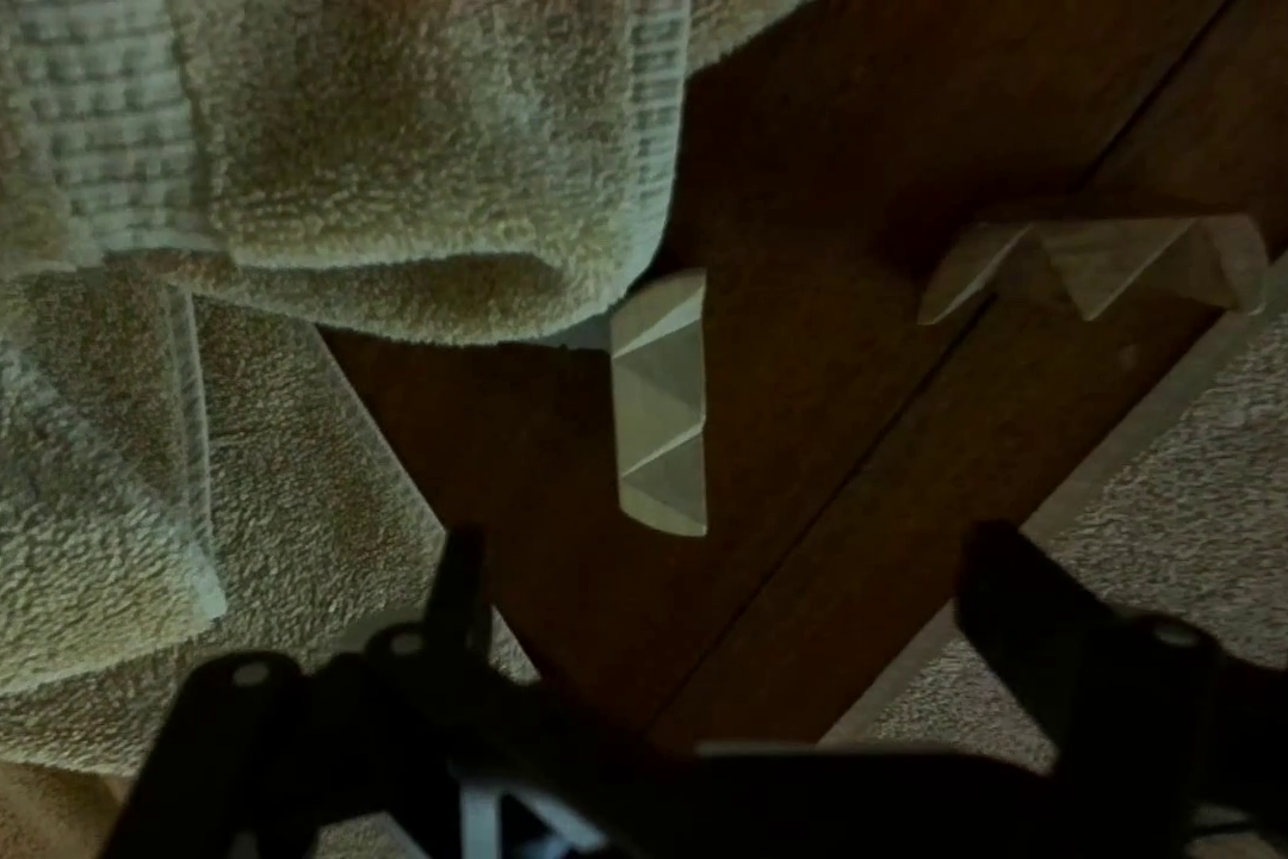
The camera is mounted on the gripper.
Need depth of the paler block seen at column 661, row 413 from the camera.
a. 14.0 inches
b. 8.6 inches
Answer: b. 8.6 inches
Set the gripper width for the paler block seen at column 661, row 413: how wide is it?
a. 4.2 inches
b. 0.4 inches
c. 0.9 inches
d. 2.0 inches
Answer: c. 0.9 inches
